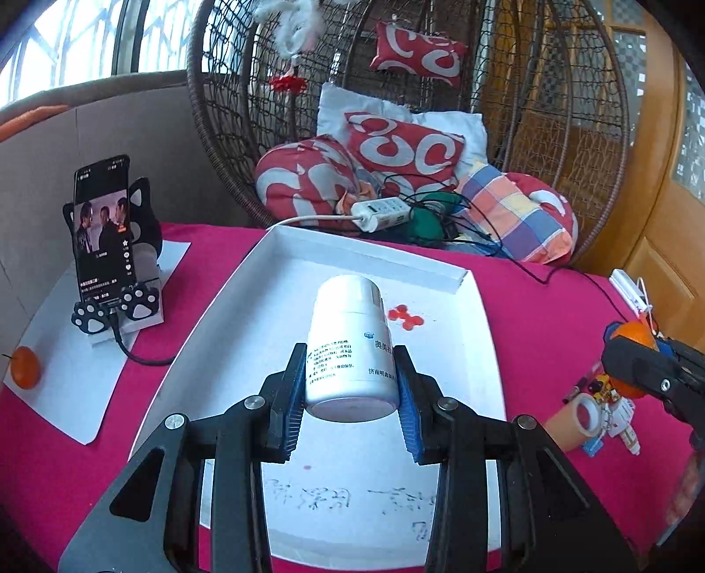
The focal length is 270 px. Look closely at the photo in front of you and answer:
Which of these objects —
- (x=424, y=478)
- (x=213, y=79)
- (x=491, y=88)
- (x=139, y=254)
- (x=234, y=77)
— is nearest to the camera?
(x=424, y=478)

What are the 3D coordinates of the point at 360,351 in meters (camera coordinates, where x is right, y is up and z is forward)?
(0.004, -0.021, 0.091)

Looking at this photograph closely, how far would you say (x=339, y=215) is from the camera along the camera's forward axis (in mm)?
396

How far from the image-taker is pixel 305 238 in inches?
12.62

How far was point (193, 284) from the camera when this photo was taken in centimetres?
27.5

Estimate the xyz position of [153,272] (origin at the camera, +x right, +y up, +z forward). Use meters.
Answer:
(-0.224, 0.019, 0.253)

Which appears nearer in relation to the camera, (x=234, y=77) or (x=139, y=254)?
(x=139, y=254)

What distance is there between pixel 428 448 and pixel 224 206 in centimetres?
88.4

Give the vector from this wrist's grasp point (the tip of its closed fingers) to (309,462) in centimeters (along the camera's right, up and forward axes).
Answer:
(-2.8, -8.9, 3.4)

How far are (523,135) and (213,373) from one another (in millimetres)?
997

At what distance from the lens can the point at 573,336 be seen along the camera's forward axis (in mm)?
301

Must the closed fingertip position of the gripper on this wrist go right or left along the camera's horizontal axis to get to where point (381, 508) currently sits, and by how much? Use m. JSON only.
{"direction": "right", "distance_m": 0.023}

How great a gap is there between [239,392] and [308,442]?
0.07 metres

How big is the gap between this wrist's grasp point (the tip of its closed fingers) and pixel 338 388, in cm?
4.8

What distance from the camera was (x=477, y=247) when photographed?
0.50 meters

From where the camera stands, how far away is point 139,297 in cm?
19.7

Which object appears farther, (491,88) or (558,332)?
(491,88)

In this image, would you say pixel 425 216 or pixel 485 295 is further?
pixel 425 216

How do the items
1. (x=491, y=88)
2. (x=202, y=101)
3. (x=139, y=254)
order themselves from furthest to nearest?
(x=491, y=88), (x=202, y=101), (x=139, y=254)

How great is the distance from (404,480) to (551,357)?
0.25 meters

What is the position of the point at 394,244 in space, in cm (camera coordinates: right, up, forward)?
(6.8, 6.6, 39.9)

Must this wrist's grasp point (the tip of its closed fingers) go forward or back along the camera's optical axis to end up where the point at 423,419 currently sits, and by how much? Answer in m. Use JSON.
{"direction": "back", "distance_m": 0.057}

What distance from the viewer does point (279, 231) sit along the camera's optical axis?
317mm

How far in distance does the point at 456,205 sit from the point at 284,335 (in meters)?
0.58

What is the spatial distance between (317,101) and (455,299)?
28.00 inches

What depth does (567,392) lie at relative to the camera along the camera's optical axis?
0.23 meters

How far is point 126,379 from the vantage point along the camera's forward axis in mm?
174
